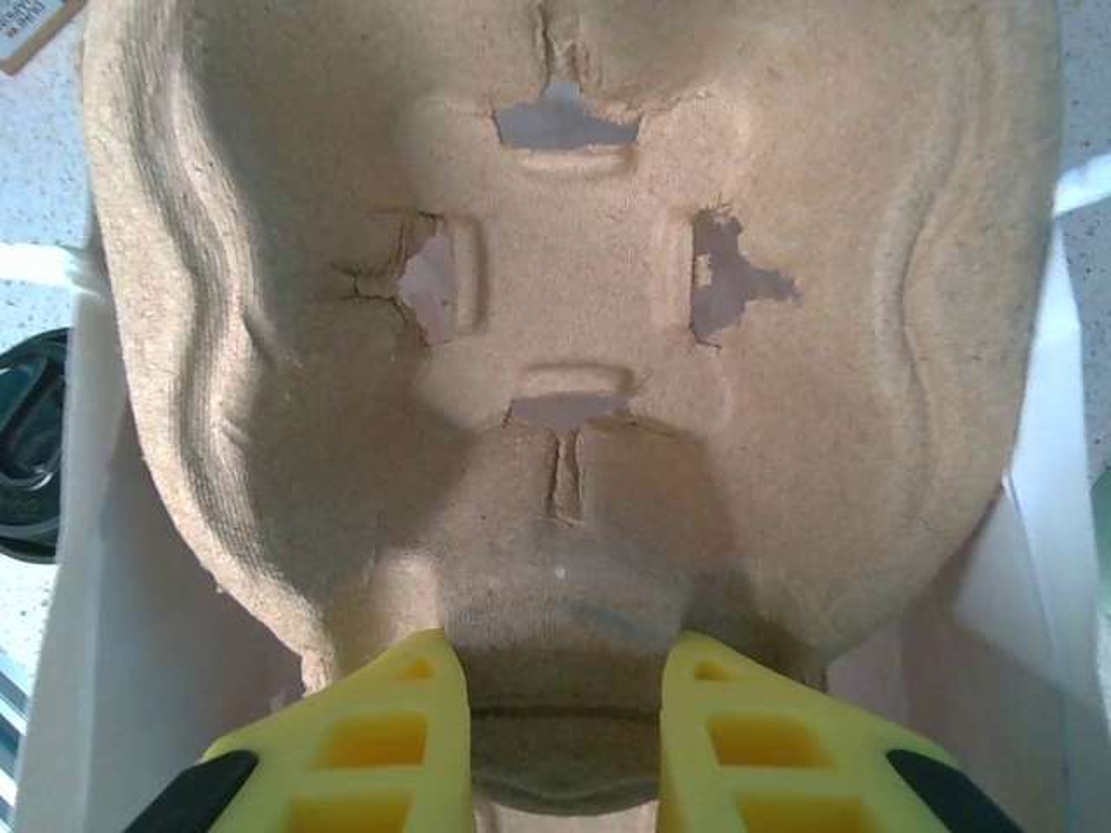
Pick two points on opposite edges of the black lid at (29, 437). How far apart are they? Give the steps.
Physical span ~ 8.1 cm
Endpoints: (24, 558), (34, 337)
Span in the image = sqrt((34 - 24)**2 + (558 - 337)**2) = 221 px
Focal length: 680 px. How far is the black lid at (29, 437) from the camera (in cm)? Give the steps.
Depth = focal length * physical span / span in the image = 680 * 8.1 / 221 = 24.9 cm
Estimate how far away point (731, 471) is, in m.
0.100
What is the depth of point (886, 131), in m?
0.079
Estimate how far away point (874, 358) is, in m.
0.084
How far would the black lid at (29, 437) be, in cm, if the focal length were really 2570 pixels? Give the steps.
Depth = focal length * physical span / span in the image = 2570 * 8.1 / 221 = 94.2 cm
